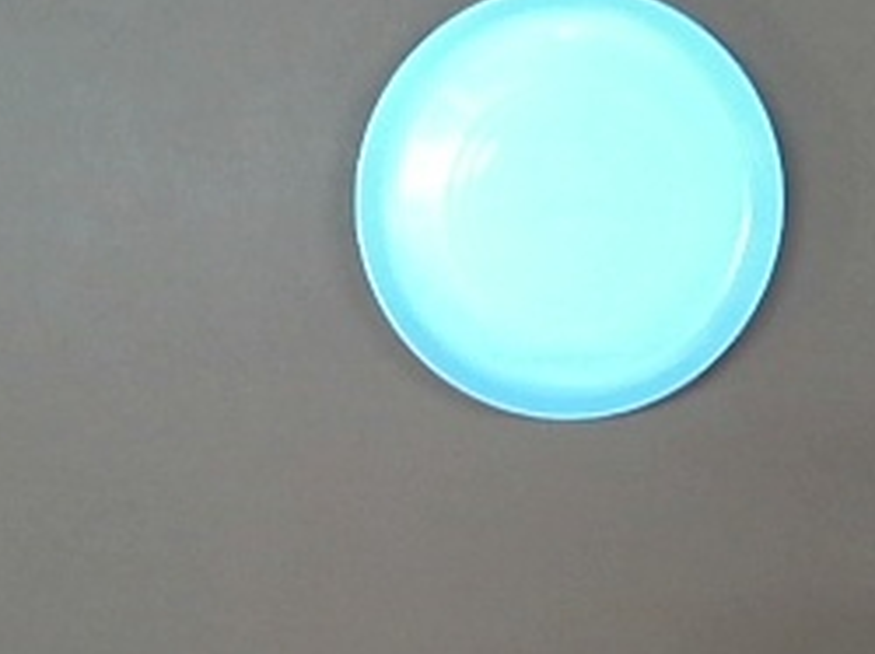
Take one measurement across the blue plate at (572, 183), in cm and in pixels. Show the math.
Actual span: about 18.4 cm
Edges: (358, 201), (782, 201)
Span in the image = 782 - 358 = 424 px
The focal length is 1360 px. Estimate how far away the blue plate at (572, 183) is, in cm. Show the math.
Depth = focal length * actual span / span in the image = 1360 * 18.4 / 424 = 59.0 cm
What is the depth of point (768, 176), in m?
0.582
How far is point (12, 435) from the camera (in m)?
0.631
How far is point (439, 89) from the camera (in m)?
0.584
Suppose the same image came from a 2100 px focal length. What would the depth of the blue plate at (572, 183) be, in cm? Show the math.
Depth = focal length * actual span / span in the image = 2100 * 18.4 / 424 = 91.1 cm
